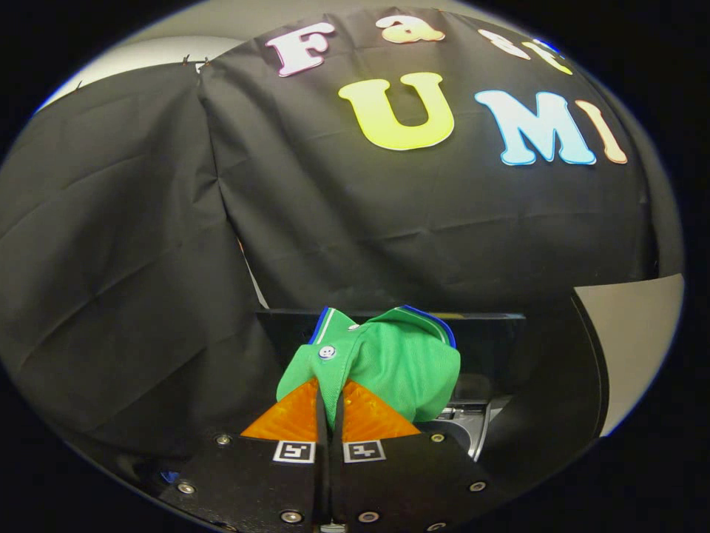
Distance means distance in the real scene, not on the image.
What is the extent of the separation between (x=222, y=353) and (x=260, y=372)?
0.517ft

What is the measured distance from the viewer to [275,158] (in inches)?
25.03

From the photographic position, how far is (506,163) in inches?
21.48

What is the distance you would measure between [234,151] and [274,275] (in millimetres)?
494

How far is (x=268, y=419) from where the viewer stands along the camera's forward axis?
0.269 ft

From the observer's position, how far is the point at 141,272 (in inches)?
18.92

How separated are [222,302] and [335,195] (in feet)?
1.668

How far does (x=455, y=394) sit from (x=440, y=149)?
0.679 m

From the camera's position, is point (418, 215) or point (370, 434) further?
point (418, 215)

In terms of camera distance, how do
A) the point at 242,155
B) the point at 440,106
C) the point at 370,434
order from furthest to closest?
the point at 242,155
the point at 440,106
the point at 370,434

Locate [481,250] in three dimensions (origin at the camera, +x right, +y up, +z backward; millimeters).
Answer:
(378, 57, -652)

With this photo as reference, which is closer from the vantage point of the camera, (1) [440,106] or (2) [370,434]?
(2) [370,434]

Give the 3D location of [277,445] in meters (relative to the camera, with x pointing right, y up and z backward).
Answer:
(-0.026, -0.072, -0.059)

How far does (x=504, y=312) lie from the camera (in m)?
0.686

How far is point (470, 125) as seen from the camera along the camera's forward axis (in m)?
0.531

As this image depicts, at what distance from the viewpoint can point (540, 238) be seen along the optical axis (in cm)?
58.6

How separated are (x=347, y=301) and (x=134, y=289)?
2.193 ft

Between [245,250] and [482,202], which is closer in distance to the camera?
[482,202]

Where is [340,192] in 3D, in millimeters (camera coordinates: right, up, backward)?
(-39, 248, -673)

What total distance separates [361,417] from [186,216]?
74.7cm

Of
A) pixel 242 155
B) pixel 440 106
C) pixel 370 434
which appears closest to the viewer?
pixel 370 434

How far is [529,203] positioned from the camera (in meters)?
0.565

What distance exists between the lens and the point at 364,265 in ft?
2.410
